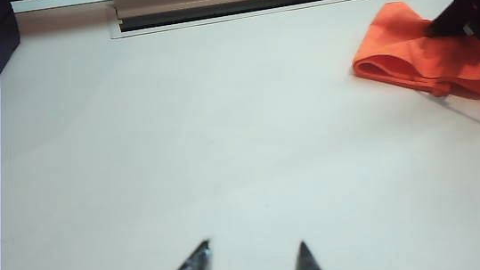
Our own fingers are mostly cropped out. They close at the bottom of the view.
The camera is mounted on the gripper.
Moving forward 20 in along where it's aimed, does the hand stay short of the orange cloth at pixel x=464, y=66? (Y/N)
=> N.
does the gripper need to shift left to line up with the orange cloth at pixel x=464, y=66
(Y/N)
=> N.
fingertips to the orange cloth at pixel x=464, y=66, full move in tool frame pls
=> Right: 7.1 in, down: 3.6 in, forward: 12.2 in.
